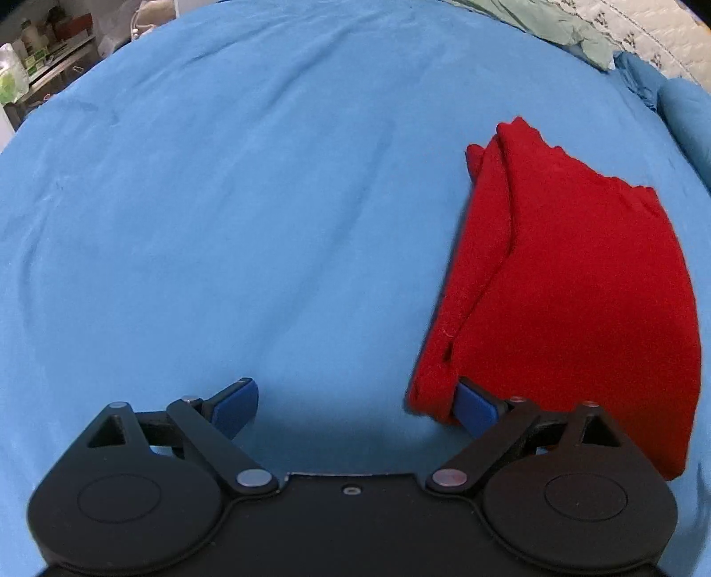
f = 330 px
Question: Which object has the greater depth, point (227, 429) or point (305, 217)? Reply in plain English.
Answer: Of point (227, 429) and point (305, 217), the one farther from the camera is point (305, 217).

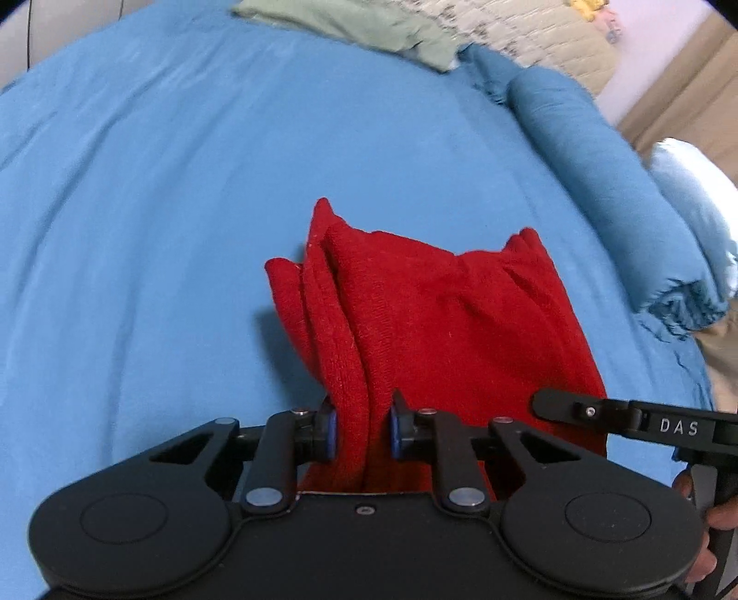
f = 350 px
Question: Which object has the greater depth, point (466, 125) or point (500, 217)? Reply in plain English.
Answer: Of point (466, 125) and point (500, 217), the one farther from the camera is point (466, 125).

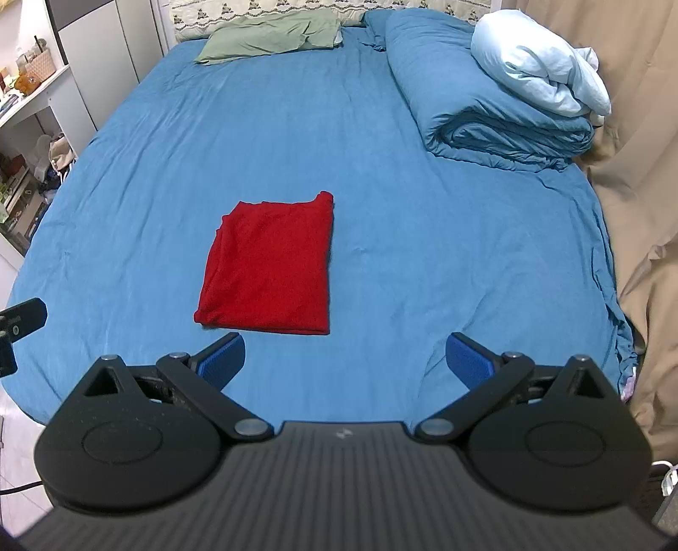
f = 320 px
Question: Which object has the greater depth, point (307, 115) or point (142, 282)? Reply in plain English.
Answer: Of point (307, 115) and point (142, 282), the one farther from the camera is point (307, 115).

